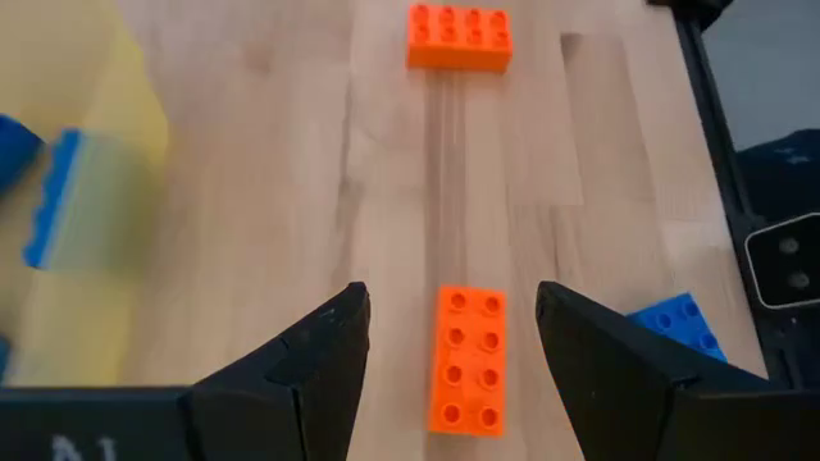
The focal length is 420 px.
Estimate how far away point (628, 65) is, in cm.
27.8
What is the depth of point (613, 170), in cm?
24.7
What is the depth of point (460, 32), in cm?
24.4
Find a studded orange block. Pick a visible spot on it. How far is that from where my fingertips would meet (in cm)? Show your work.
Where the fingertips would meet: at (451, 306), depth ≈ 11.0 cm
Studded orange block: at (468, 359), depth ≈ 17.9 cm
Ahead = object depth − fingertip depth = 17.9 − 11.0 = 6.9 cm
Right of the fingertips ≈ 1.4 cm
Down from the fingertips ≈ 3.5 cm
Straight-line distance = √(ahead² + right² + down²) = √(6.9² + 1.4² + 3.5²) = 7.9 cm
